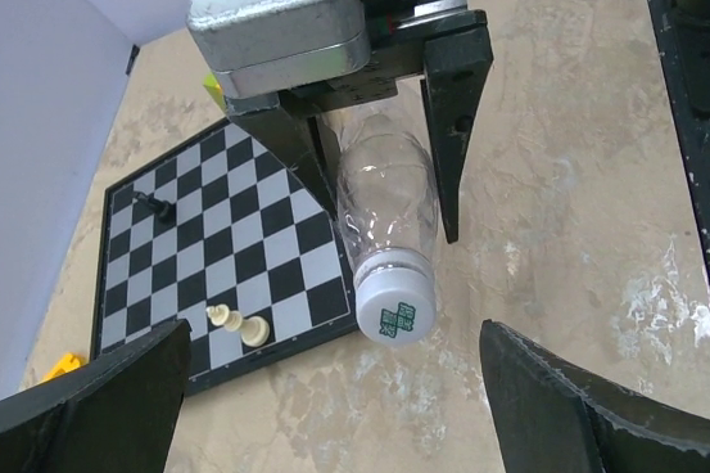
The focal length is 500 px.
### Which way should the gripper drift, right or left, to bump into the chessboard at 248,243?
Left

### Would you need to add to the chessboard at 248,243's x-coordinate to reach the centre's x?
Yes

